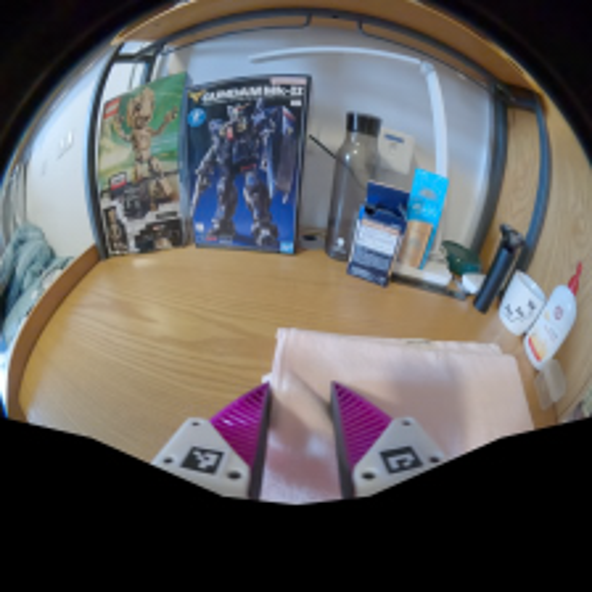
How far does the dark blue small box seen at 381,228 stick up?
Its top is 5.5 inches up.
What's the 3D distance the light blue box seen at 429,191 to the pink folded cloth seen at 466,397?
About 11.3 inches apart.
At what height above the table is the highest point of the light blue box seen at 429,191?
It reaches 7.0 inches.
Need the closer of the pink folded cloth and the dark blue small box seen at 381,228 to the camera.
It looks like the pink folded cloth is nearer.
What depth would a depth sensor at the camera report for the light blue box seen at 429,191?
The camera is 11.0 inches from the light blue box seen at 429,191.
